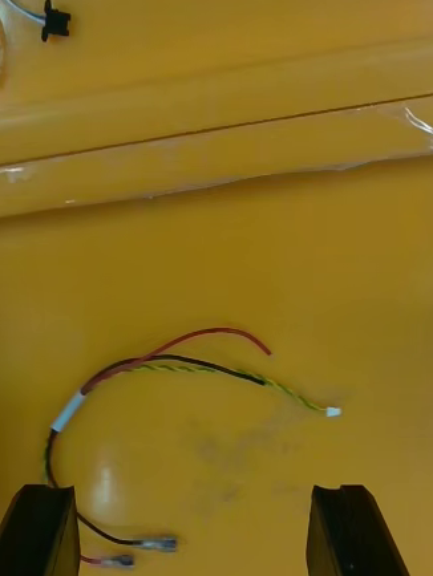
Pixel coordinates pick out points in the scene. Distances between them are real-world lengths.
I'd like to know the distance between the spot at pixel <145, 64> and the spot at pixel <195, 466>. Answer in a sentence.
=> They're about 185 mm apart.
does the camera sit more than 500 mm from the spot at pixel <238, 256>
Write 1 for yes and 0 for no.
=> 0
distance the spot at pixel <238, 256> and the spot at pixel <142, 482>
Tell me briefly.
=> Approximately 124 mm.
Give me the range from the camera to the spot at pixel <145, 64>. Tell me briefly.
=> Somewhere near 200 mm.
